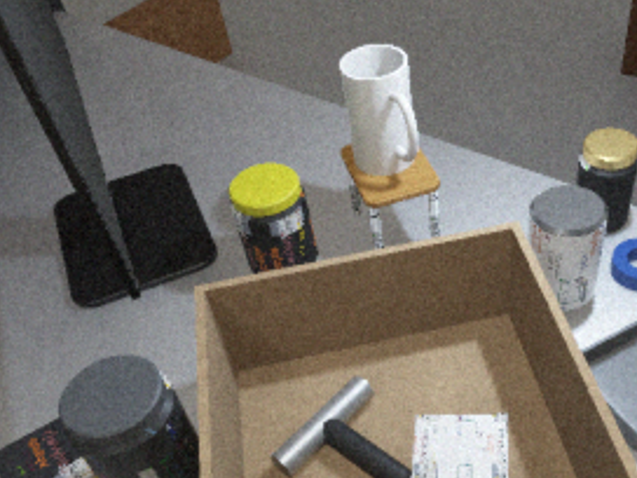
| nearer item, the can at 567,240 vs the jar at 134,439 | the jar |
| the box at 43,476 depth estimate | 655 mm |
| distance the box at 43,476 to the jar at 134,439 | 169 mm |
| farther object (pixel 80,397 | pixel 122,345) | pixel 122,345 |
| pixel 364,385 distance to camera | 670 mm |
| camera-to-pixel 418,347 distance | 724 mm |
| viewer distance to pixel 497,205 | 872 mm |
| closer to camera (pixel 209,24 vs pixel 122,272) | pixel 122,272 |
